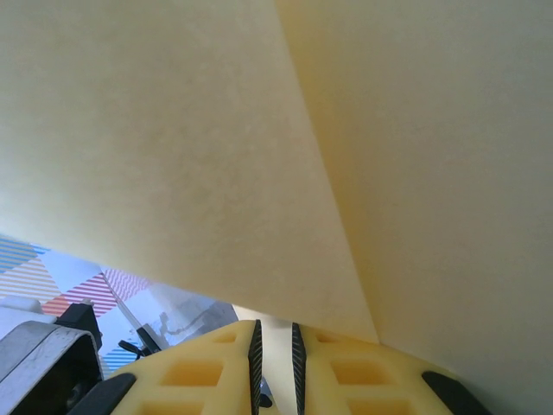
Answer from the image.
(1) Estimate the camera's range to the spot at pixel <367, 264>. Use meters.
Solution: 0.064 m
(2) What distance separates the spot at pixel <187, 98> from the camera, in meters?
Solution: 0.060 m
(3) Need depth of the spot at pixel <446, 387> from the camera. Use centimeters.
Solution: 5.7 cm
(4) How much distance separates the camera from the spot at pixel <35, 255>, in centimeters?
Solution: 60.1 cm
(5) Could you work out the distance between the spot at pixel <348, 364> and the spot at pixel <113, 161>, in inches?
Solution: 2.5 in
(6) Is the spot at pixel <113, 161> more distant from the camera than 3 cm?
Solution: yes
